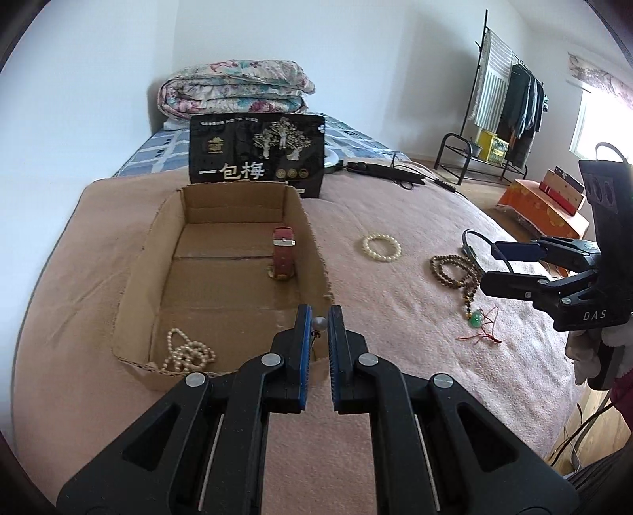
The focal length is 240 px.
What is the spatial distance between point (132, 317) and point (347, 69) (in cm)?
183.6

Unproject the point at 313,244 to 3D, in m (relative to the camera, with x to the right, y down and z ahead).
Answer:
(-0.004, -0.005, 0.238)

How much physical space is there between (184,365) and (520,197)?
195.6 cm

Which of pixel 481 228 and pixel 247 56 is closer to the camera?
pixel 481 228

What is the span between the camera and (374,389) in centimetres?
7.0

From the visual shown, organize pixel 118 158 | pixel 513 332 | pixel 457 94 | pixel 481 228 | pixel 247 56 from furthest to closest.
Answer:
pixel 457 94 → pixel 247 56 → pixel 118 158 → pixel 481 228 → pixel 513 332

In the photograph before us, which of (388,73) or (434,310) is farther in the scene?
(388,73)

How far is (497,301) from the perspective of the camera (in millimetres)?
292

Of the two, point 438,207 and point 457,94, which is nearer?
point 438,207

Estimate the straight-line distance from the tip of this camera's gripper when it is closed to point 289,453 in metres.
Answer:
0.12

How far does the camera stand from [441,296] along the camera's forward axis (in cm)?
28.7

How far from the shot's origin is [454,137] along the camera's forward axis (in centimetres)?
174.9

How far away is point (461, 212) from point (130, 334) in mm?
625

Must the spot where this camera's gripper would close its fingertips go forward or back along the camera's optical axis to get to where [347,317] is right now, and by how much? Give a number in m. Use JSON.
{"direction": "forward", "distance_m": 0.116}

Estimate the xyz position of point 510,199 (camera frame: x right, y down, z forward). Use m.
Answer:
(1.406, -0.366, 1.340)

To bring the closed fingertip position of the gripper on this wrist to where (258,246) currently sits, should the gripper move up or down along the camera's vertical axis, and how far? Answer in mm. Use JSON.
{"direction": "up", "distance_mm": 39}

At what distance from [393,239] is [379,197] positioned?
0.15 metres

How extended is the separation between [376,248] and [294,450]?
0.916 feet

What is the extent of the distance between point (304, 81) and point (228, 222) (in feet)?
3.13

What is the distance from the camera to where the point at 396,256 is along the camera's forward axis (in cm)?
33.4

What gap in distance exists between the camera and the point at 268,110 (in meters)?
1.00

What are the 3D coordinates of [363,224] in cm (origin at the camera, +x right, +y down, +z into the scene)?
(7.6, -4.2, 39.6)

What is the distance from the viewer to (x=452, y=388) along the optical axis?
0.06 metres

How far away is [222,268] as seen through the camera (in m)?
0.27

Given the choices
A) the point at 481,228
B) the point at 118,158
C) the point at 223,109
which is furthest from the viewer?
the point at 223,109

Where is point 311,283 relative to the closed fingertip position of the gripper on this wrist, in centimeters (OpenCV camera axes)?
(-0.5, -0.3, 9.9)

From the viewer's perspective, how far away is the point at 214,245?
0.30m
